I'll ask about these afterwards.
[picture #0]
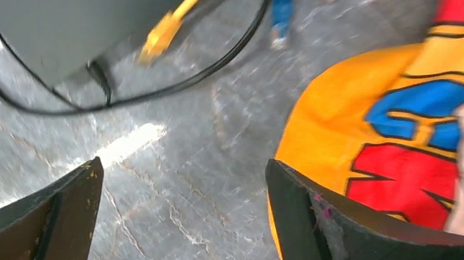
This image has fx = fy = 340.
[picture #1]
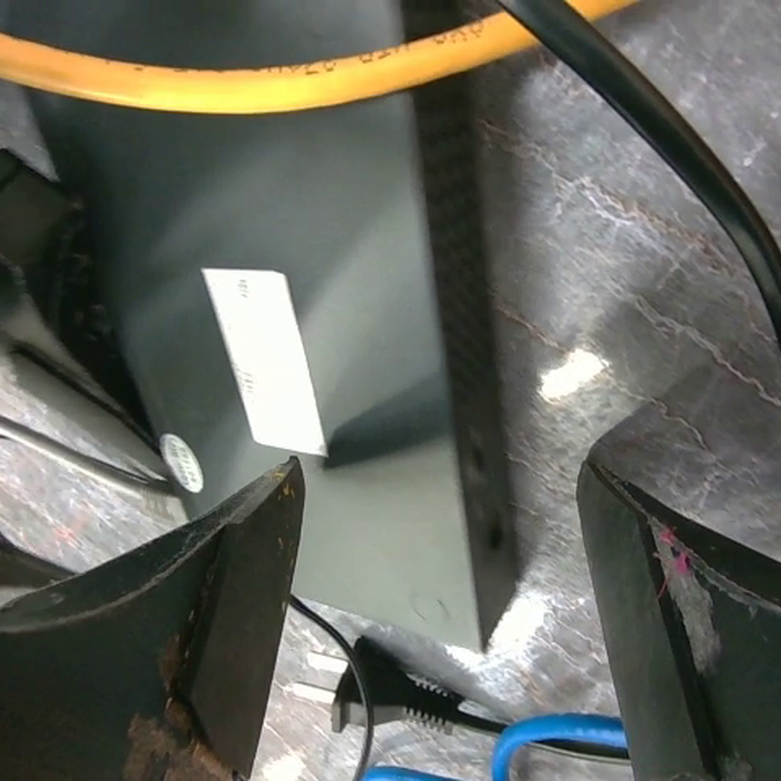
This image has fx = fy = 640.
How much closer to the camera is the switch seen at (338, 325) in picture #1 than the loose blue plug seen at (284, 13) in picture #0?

94 millimeters

